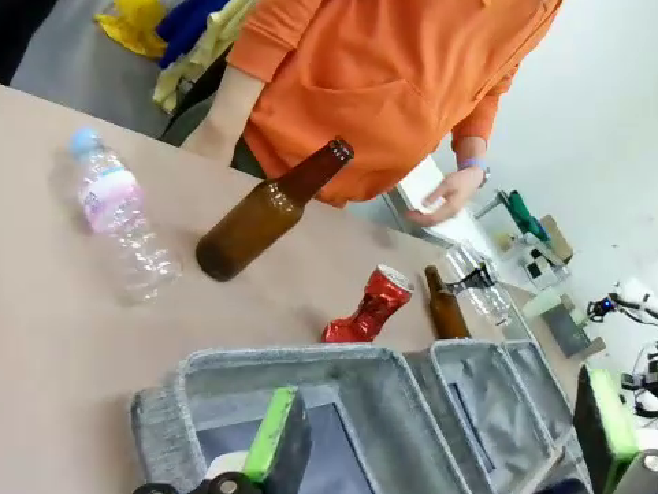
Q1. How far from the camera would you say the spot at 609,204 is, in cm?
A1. 310.9 cm

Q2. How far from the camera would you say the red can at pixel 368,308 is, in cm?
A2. 54.5 cm

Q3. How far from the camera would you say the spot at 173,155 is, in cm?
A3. 58.2 cm

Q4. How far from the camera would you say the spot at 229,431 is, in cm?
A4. 38.3 cm

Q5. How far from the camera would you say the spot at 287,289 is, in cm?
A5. 60.3 cm

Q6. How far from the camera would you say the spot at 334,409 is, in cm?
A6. 50.7 cm

